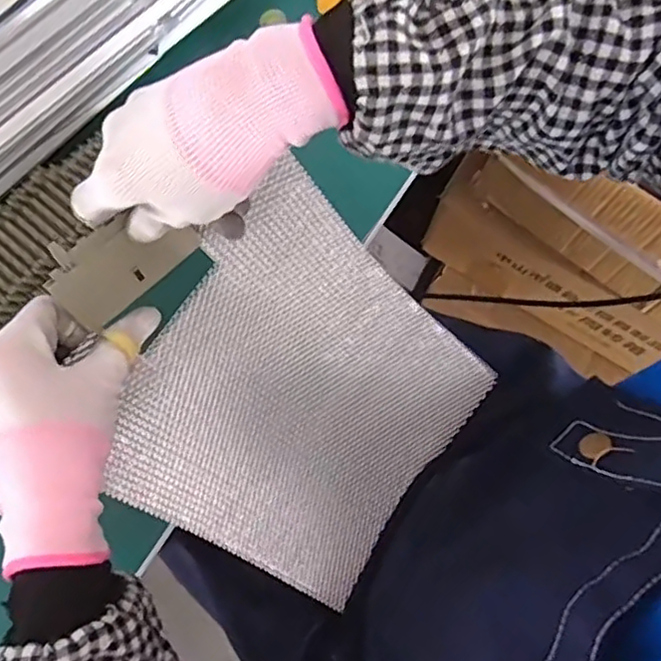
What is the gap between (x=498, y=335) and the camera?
1.983ft

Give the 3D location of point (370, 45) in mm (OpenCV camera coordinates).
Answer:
(17, -117, 256)

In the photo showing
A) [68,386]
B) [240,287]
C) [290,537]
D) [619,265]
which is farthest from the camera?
[619,265]

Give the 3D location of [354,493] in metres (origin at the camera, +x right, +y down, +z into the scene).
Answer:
(0.021, 0.143, 0.547)

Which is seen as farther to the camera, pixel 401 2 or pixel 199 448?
pixel 199 448

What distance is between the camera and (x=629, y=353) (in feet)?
2.919

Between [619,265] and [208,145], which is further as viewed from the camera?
[619,265]

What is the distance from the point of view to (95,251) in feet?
1.138

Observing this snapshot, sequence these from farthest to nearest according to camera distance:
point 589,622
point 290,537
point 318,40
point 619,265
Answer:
point 619,265 > point 290,537 > point 318,40 > point 589,622

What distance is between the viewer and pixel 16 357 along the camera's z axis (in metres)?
0.324

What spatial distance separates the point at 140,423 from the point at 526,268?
0.598m

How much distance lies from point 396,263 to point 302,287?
695 mm

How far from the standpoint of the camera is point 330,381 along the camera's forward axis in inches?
20.35

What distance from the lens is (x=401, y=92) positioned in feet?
0.861

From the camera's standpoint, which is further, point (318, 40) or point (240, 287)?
point (240, 287)

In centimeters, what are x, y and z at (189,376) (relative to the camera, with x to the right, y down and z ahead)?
(-9.7, 3.2, 42.9)

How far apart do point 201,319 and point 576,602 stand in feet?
0.911

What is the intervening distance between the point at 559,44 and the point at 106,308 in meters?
0.273

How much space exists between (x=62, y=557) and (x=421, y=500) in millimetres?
289

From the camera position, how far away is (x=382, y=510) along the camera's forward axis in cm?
56.0

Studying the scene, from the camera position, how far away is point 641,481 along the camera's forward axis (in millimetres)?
274

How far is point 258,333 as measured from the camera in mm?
459
